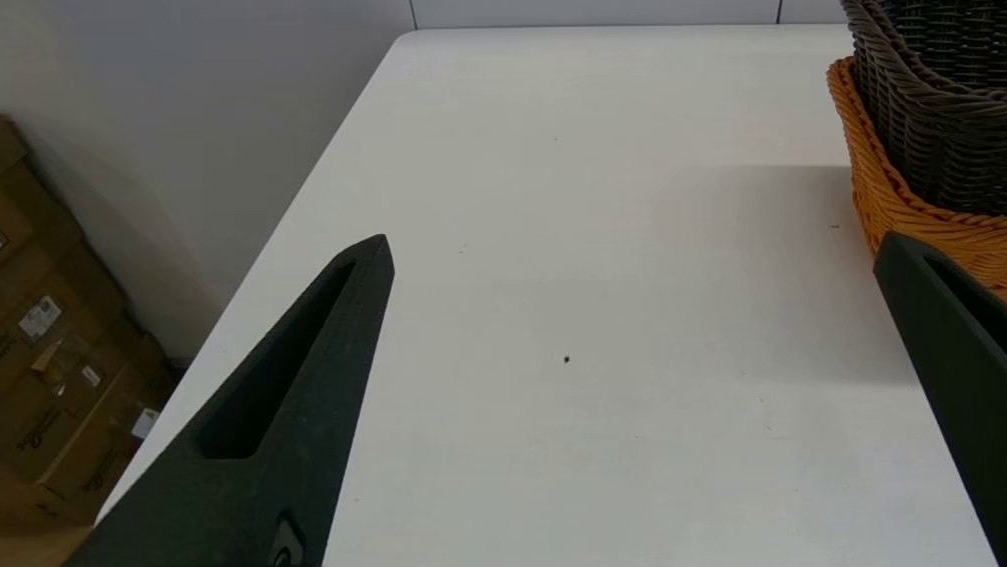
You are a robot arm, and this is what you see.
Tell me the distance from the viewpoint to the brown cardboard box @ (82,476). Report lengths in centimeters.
Approx. 95 centimetres.
